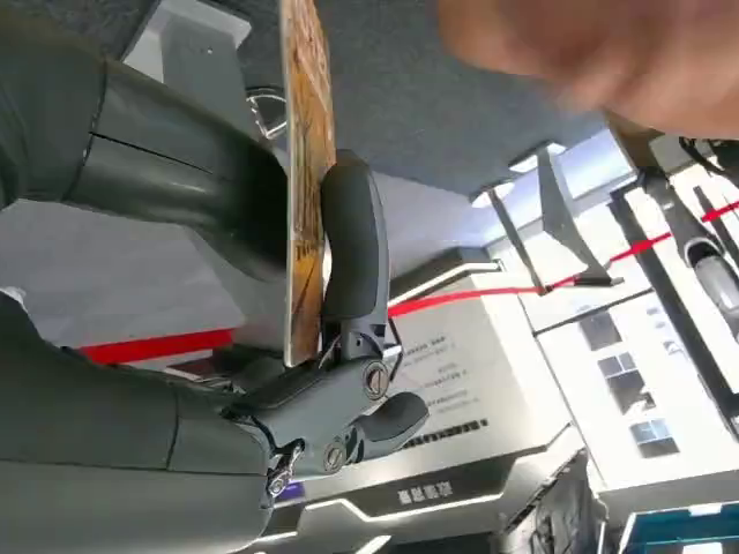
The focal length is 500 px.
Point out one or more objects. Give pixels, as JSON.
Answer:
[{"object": "card", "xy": [304, 139]}]

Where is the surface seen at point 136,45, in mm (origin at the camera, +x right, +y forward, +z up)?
(-642, 1320, 640)

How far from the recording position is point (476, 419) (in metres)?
5.414

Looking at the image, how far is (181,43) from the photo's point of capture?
1.290m

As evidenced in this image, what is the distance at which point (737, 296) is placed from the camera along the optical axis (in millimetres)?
1563

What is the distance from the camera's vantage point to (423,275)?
5.765m

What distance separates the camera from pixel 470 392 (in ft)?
17.966

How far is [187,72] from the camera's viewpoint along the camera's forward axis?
1.256 metres

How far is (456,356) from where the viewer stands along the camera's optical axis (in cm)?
557.3

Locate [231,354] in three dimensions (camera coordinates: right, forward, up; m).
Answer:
(-0.316, 1.113, -0.178)

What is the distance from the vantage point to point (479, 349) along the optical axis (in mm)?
5484

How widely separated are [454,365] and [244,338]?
15.234 feet

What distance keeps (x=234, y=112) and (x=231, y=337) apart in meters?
0.600
